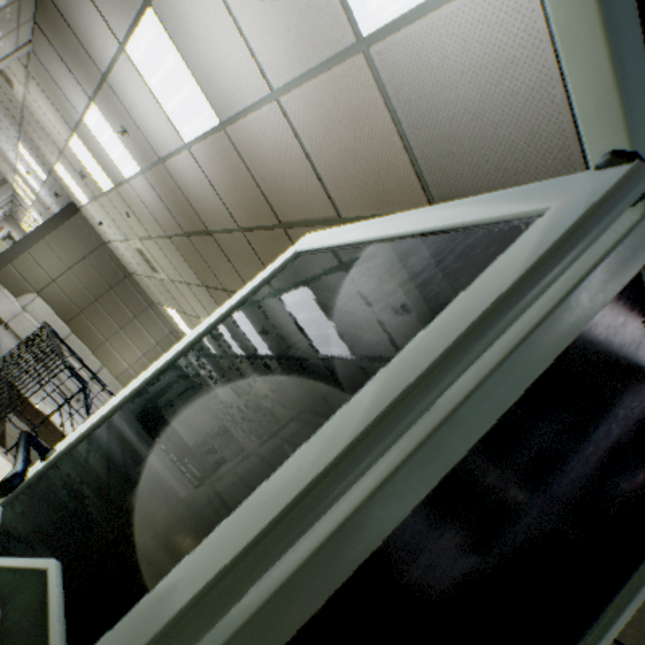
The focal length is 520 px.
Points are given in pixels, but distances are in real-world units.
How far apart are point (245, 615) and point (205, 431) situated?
0.39 m

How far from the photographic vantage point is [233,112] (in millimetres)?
4305

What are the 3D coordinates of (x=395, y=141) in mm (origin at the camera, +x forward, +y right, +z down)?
(3180, 398, -1016)

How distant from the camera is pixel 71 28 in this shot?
5601 millimetres

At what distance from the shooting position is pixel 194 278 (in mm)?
8875

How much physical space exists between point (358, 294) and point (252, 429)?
0.37 metres

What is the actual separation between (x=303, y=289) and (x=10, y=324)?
12.6 m

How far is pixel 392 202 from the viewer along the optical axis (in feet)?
11.7

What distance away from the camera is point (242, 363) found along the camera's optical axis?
1098 millimetres

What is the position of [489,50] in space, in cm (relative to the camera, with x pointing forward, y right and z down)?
(243, 68, -112)

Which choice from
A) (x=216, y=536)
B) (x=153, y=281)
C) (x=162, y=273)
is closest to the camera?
(x=216, y=536)

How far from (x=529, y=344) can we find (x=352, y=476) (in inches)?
13.3

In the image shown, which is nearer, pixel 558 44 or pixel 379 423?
pixel 379 423

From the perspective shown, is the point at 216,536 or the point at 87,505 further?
the point at 87,505

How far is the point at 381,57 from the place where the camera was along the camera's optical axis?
9.42ft

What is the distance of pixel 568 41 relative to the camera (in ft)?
2.59

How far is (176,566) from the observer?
58 centimetres

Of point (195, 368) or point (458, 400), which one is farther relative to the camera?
point (195, 368)

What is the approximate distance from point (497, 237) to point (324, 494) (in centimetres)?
54

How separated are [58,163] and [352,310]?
12.0 meters

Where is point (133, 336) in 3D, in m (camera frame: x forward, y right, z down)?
(13.98, -5.33, 0.42)

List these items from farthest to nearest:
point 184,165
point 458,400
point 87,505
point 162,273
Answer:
point 162,273, point 184,165, point 87,505, point 458,400

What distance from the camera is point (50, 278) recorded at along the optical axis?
41.8 ft
